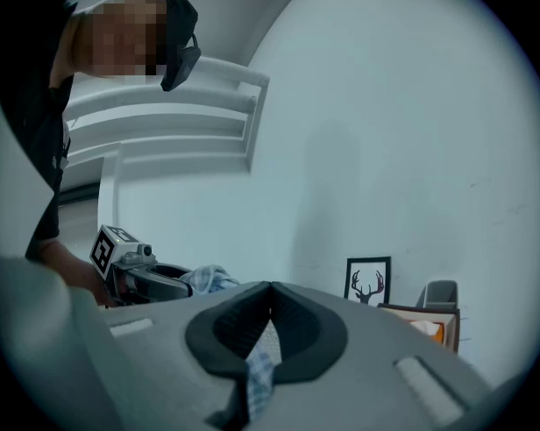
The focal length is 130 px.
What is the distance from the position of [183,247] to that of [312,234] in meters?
0.715

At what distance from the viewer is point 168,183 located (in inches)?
27.99

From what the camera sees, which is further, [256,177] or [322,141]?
[256,177]

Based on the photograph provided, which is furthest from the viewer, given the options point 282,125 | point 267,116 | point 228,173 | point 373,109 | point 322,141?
point 228,173

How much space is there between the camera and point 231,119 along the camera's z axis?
910 millimetres

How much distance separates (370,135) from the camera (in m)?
0.318

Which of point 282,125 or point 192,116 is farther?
point 192,116

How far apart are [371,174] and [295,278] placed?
2.118 ft

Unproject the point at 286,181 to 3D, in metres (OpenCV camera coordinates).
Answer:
(0.086, -0.180, 0.689)

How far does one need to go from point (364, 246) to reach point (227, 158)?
1.023 meters

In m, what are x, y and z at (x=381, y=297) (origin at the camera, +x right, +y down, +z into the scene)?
(0.352, 0.258, 0.301)

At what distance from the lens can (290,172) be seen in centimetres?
65.2

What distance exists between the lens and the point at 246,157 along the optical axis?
1.025m

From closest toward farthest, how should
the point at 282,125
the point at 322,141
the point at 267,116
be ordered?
the point at 322,141 → the point at 282,125 → the point at 267,116

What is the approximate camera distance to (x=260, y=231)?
95.9 cm

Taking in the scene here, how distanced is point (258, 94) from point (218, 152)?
527 millimetres

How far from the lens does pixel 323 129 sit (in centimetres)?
45.4

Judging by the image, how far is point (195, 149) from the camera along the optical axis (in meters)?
0.841

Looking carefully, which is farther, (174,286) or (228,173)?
(228,173)

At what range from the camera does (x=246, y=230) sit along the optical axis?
908mm

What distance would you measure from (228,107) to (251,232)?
2.996 feet

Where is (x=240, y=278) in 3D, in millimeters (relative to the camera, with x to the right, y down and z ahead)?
(-193, 411, 810)

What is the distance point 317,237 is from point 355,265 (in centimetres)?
20.0
